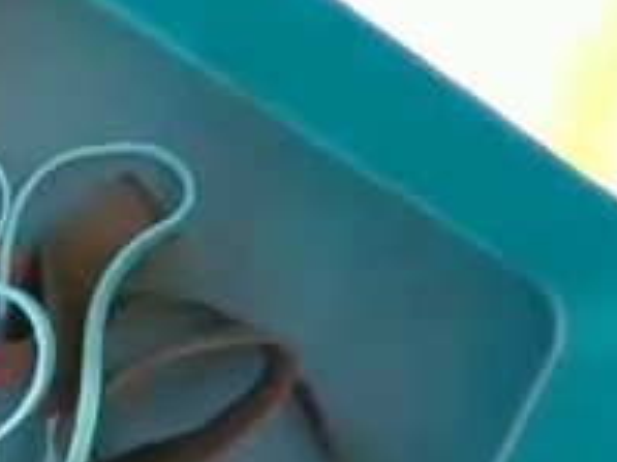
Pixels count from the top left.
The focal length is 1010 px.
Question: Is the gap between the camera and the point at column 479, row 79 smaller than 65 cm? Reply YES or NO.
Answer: YES.

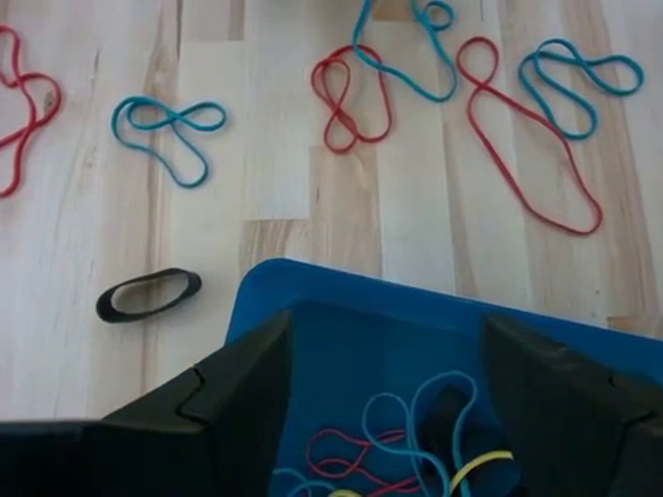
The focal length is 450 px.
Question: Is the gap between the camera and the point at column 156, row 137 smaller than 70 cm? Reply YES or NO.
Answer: YES.

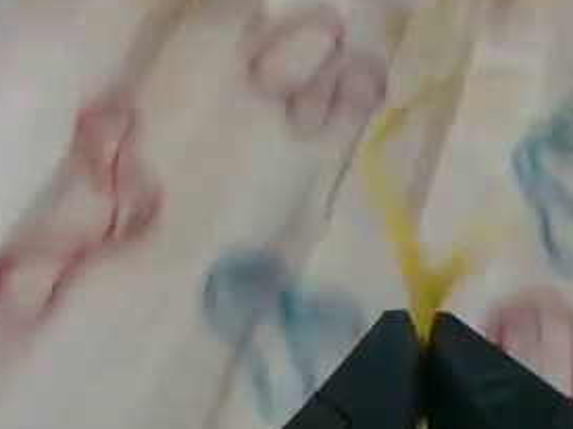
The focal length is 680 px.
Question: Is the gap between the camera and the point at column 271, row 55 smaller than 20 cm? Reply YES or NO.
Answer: NO.

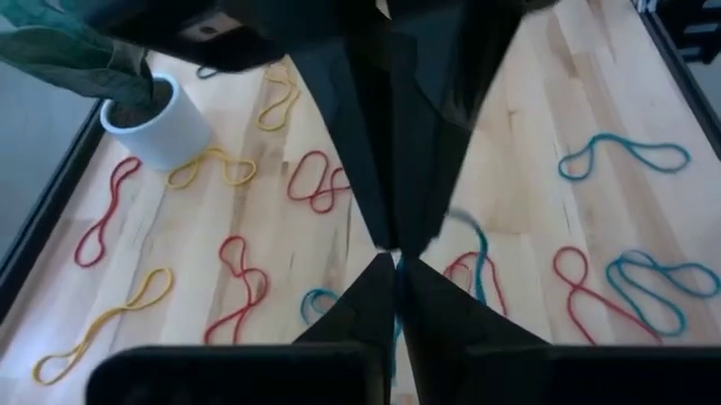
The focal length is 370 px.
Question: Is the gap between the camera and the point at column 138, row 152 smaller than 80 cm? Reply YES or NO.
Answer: YES.

